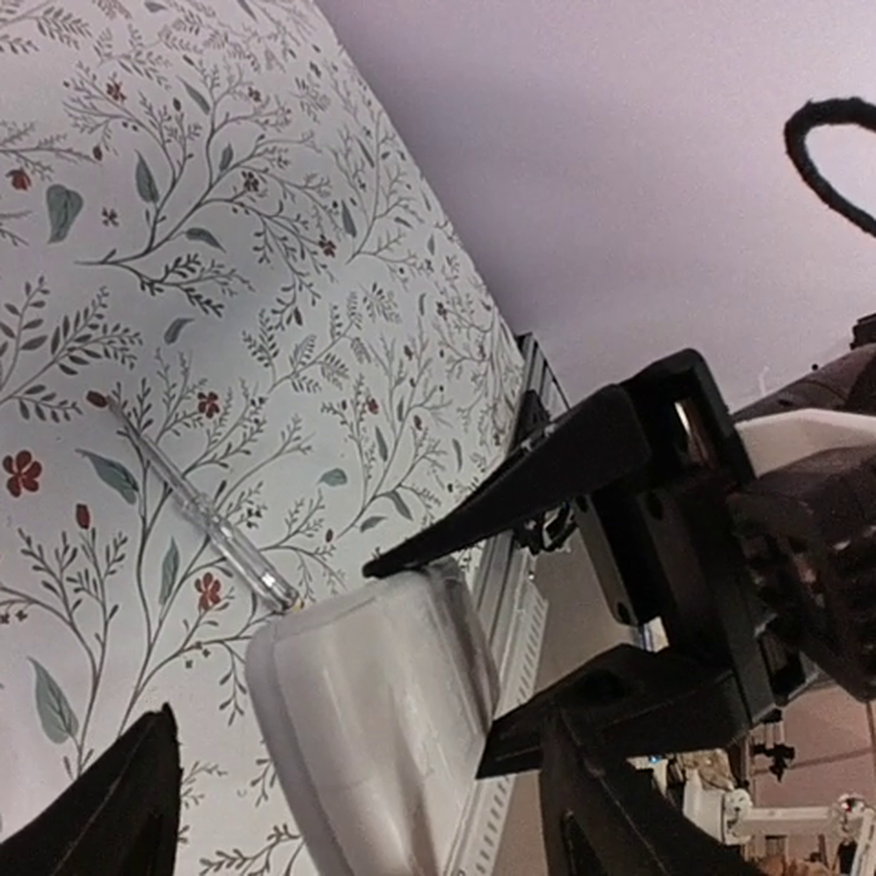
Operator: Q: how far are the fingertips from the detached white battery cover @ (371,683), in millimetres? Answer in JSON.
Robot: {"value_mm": 12}
